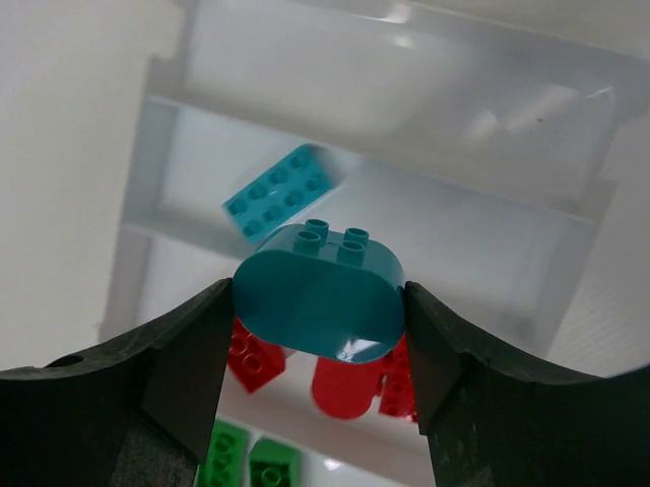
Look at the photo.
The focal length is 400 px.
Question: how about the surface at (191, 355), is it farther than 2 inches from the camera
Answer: Yes

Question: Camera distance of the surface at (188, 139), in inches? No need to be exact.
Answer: 10 inches

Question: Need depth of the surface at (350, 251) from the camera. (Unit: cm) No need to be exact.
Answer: 13 centimeters

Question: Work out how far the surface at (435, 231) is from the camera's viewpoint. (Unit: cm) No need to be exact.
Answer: 25 centimeters

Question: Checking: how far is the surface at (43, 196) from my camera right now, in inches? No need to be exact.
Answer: 12 inches

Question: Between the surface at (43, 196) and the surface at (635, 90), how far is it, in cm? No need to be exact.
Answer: 39 centimeters

